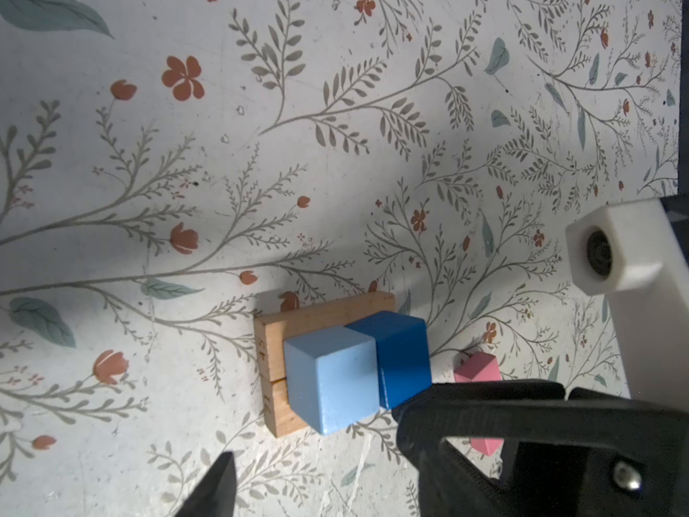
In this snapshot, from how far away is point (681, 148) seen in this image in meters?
0.512

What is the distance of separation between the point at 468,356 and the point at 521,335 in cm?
6.5

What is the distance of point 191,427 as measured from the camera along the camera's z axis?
0.482ft

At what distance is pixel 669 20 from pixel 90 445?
657mm

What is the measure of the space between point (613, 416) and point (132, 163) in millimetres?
179

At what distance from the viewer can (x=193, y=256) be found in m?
0.146

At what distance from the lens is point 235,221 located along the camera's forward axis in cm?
15.6

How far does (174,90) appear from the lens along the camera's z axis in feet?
0.460

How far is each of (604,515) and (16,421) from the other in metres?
0.190

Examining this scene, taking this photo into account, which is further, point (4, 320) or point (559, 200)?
point (559, 200)

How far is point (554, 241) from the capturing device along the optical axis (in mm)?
315

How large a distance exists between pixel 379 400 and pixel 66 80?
0.540 ft

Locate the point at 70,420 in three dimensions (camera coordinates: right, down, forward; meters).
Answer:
(-0.101, 0.056, 0.122)

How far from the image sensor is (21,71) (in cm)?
11.3

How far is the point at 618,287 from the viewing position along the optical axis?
0.141 m

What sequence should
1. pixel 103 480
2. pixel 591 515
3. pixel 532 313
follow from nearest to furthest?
pixel 591 515
pixel 103 480
pixel 532 313

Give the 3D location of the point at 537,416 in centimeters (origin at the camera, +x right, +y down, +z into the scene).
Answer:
(6.0, 4.7, 11.2)

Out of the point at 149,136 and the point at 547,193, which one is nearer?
the point at 149,136

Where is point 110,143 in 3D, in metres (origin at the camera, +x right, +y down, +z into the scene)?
(-0.087, -0.040, 0.128)

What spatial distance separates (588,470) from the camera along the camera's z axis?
4.32 inches

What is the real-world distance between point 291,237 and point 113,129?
82mm

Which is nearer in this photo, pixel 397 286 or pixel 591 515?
pixel 591 515

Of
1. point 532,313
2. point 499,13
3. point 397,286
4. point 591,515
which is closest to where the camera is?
point 591,515
